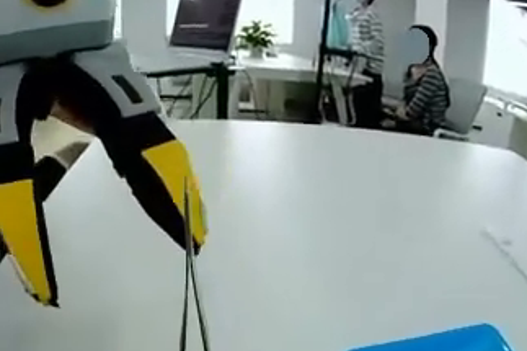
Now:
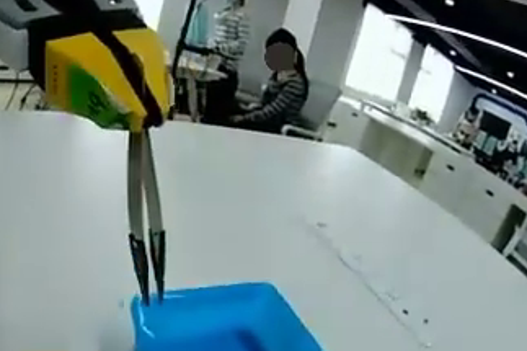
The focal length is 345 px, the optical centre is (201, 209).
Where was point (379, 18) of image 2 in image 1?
[504, 6]
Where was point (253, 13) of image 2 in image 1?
[384, 11]
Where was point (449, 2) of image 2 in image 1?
out of view
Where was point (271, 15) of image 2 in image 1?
[403, 11]
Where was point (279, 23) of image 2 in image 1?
[412, 19]
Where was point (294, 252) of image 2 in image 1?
[489, 277]
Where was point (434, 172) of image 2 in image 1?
out of view
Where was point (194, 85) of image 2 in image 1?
[341, 92]
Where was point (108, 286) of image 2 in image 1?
[292, 328]
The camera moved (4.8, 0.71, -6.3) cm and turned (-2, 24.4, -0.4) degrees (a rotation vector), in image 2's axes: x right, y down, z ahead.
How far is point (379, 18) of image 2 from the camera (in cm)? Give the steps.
Match in image 1: (504, 6)
Lens distortion: too large to triangulate
Depth by eye ≈ 443.3 cm
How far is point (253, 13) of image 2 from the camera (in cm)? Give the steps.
Match in image 1: (384, 11)
Lens distortion: too large to triangulate
Depth by eye ≈ 415.1 cm
